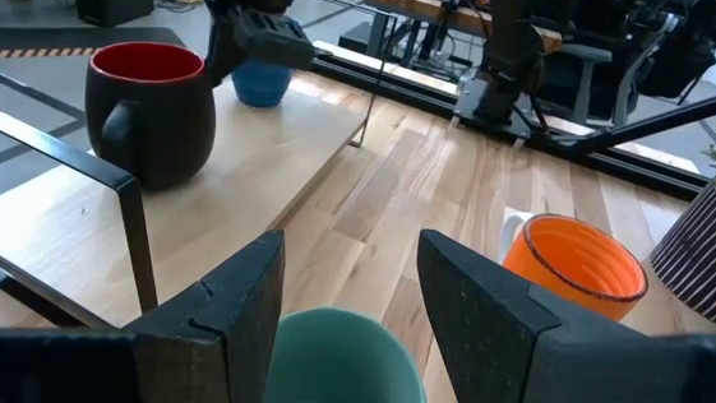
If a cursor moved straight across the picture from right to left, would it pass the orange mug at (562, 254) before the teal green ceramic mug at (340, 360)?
yes
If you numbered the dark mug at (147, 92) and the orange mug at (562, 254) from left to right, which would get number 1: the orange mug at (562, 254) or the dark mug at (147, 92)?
the dark mug
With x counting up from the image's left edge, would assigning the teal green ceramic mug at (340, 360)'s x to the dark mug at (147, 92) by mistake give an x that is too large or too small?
too large
